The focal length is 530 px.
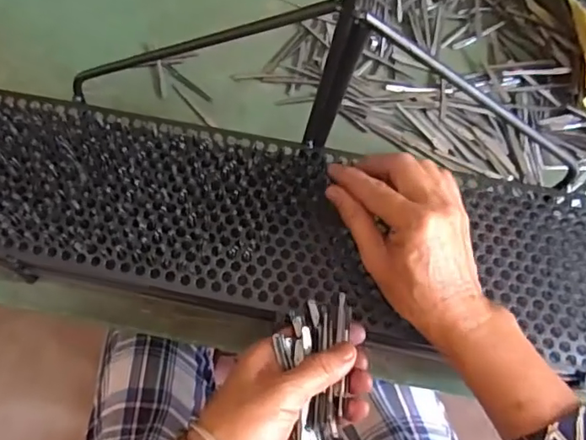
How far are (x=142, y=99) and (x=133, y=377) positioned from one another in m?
0.27

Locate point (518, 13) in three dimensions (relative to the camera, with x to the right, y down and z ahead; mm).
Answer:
(247, -231, 599)

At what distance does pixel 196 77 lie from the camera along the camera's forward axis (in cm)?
53.6

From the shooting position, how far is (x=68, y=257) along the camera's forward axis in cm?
39.4

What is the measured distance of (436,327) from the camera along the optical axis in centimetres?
35.2

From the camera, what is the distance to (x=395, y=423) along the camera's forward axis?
19.13 inches

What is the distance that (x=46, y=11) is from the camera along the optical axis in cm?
54.9

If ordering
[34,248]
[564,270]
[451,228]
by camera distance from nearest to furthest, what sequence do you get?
[451,228]
[34,248]
[564,270]

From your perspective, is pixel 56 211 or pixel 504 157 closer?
pixel 56 211

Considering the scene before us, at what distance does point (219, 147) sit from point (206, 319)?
14.7 centimetres

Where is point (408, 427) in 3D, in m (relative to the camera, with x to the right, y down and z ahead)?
(0.098, 0.180, 0.498)

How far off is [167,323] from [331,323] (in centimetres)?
16.0

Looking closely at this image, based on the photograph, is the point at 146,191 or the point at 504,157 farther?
the point at 504,157

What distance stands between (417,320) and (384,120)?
24.5cm

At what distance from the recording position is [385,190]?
14.15 inches

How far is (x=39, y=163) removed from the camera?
40.9cm

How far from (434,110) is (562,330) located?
233 millimetres

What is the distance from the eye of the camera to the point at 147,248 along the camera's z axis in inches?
15.69

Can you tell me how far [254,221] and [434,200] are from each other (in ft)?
0.45

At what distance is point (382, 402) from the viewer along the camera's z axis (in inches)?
19.57

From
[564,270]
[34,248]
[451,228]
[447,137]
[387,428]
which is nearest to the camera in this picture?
[451,228]

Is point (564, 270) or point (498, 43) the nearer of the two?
point (564, 270)

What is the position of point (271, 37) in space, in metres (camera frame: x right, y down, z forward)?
(-0.024, -0.196, 0.552)
